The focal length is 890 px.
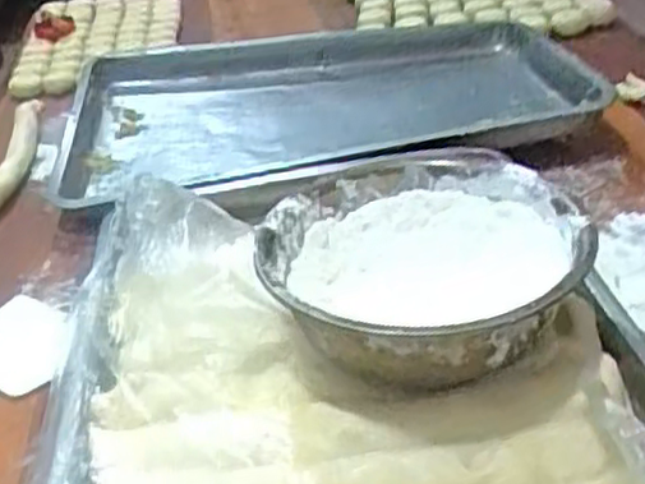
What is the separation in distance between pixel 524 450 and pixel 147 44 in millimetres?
1229

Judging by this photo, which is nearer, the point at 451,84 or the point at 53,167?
the point at 53,167

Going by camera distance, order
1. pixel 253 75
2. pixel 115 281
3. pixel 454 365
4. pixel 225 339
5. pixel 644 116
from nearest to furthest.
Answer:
pixel 454 365, pixel 225 339, pixel 115 281, pixel 644 116, pixel 253 75

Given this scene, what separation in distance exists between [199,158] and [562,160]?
0.44m

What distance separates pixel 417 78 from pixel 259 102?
206mm

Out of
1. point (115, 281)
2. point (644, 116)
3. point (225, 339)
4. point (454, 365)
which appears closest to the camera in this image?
point (454, 365)

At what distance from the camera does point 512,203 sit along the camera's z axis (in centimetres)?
69.7

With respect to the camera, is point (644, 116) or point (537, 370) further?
point (644, 116)

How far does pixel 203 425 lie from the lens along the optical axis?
1.922ft

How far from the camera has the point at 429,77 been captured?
1160 mm

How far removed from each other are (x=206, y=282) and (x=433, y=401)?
0.20m

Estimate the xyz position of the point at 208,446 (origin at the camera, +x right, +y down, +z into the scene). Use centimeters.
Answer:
(-7.3, 13.1, 57.1)

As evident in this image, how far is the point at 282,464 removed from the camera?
55.6 centimetres

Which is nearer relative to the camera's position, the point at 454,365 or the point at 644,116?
the point at 454,365

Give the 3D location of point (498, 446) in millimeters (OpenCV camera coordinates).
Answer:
(108, 125, 552)

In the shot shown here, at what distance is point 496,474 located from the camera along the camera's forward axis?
53.5 centimetres

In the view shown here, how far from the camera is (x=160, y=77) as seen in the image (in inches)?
44.97

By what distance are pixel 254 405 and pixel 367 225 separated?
0.19 meters

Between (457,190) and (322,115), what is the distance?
46.9cm

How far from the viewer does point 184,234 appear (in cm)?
71.8

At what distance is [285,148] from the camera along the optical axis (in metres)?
1.17

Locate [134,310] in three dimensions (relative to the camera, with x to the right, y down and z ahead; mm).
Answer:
(-144, 53, 676)

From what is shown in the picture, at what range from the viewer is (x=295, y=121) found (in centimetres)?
115.4
